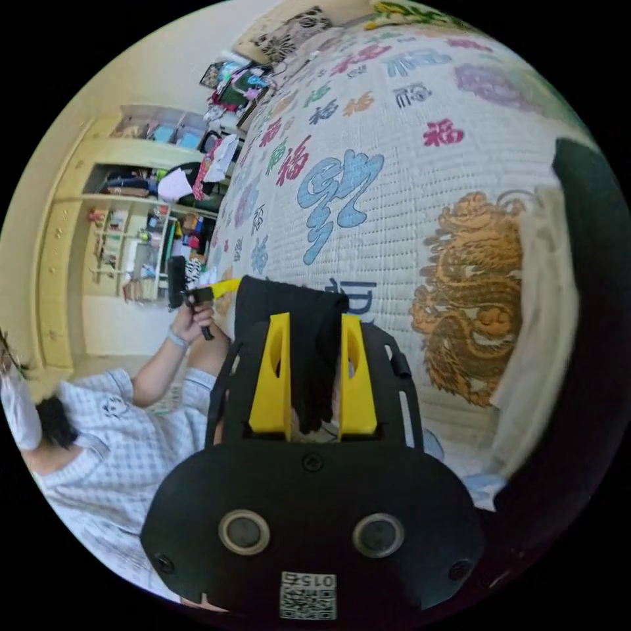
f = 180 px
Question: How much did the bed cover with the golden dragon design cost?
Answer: Can't tell from the photo

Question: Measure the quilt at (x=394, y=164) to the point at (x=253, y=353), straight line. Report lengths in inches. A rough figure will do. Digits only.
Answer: 8

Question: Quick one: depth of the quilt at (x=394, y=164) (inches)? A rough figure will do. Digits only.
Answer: 5

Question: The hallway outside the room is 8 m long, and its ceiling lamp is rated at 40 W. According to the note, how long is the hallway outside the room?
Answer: The hallway is 8 m long.

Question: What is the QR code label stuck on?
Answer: The black gripper body

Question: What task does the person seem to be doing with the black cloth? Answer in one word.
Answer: Folding

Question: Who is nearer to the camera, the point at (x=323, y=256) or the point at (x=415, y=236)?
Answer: point at (x=415, y=236)

